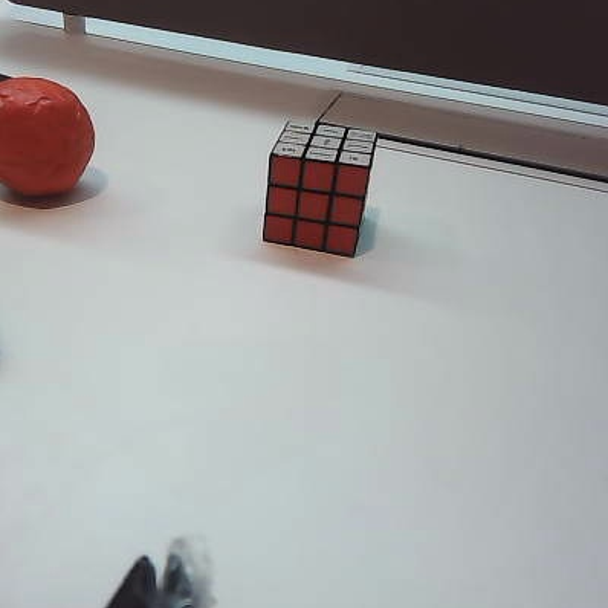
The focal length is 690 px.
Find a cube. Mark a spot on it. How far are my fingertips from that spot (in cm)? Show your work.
Where the fingertips would meet: at (162, 566), depth: about 9.6 cm
Cube: at (321, 161), depth: about 38.9 cm
Ahead = object depth - fingertip depth = 38.9 - 9.6 = 29.3 cm
Right of the fingertips: about 6.2 cm
Down from the fingertips: about -11.3 cm
Distance = sqrt(ahead^2 + right^2 + down^2) = sqrt(29.3^2 + 6.2^2 + (-11.3)^2) = 32.0 cm
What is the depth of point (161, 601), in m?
0.091
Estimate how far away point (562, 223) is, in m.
0.471
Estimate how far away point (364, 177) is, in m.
0.388
